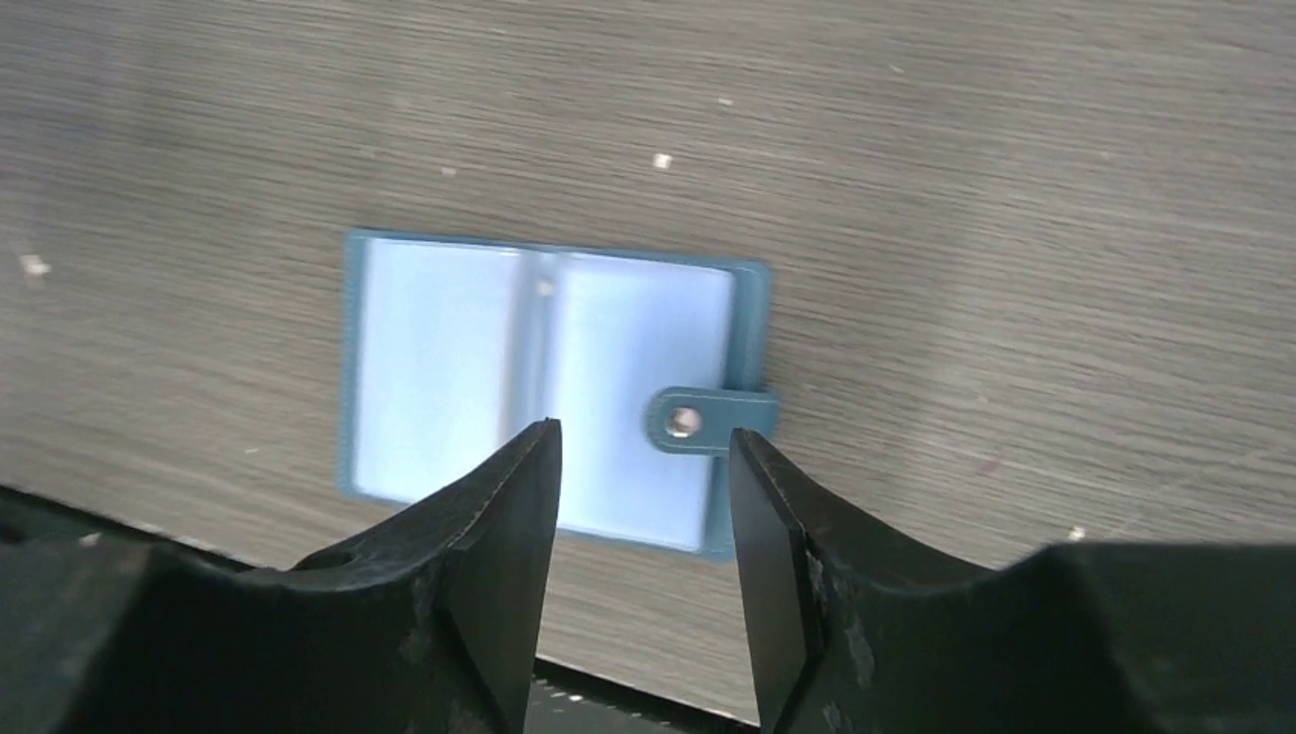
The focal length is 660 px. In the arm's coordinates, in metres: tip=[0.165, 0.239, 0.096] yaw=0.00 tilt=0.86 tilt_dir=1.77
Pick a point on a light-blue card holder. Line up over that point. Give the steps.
Light-blue card holder: at (506, 335)
Going straight down, the gripper lands at: (688, 413)
Gap right in the image: about -0.067 m
Gap up in the image: about 0.025 m
Image right, in the arm's axes = (cos(yaw), sin(yaw)) = (cos(0.00), sin(0.00)) = (1.000, 0.000)
Image up, in the arm's axes = (-sin(yaw), cos(yaw)) = (0.000, 1.000)
Move = gap right * image right + gap up * image up = -0.067 * (1.000, 0.000) + 0.025 * (0.000, 1.000) = (-0.067, 0.025) m
Target = tip + move = (0.165, 0.239) + (-0.067, 0.025) = (0.098, 0.264) m
Length of the move = sqrt((-0.067)^2 + 0.025^2) = 0.072 m
Lined up already (within 0.02 m)? 0.072 >= 0.02, so no
